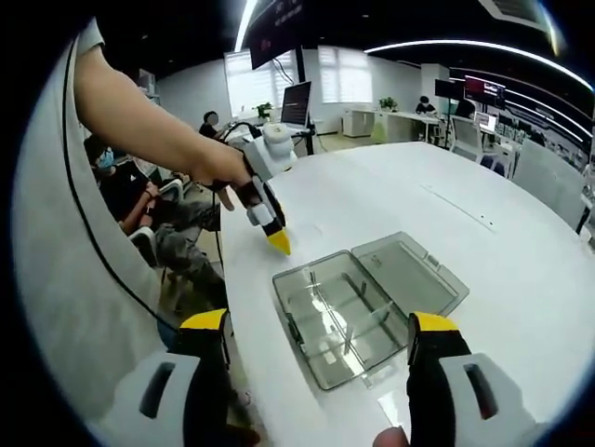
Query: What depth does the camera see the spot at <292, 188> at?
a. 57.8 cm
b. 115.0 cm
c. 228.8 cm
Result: a. 57.8 cm
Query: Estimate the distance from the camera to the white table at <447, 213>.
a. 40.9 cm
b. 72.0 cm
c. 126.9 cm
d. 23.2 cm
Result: a. 40.9 cm
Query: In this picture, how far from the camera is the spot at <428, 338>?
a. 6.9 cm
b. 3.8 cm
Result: a. 6.9 cm
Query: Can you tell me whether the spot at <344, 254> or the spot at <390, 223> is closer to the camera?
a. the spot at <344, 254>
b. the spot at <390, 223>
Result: a. the spot at <344, 254>
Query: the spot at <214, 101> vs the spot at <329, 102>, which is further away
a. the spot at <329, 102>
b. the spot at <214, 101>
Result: a. the spot at <329, 102>
